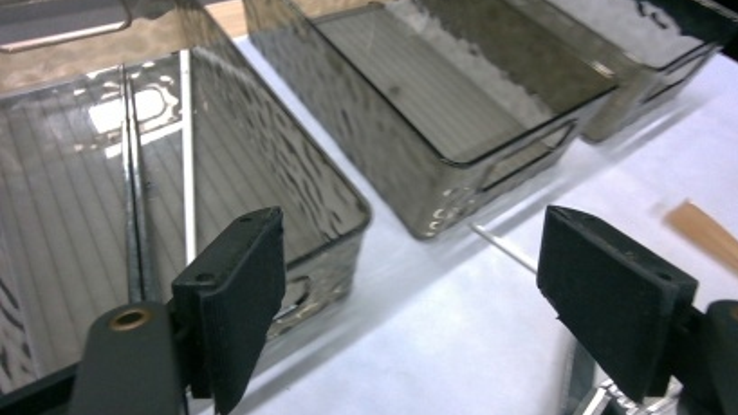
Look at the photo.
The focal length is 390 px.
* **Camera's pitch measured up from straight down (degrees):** 35°
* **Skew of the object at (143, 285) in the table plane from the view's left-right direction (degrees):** 69°
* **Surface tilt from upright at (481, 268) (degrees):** 90°
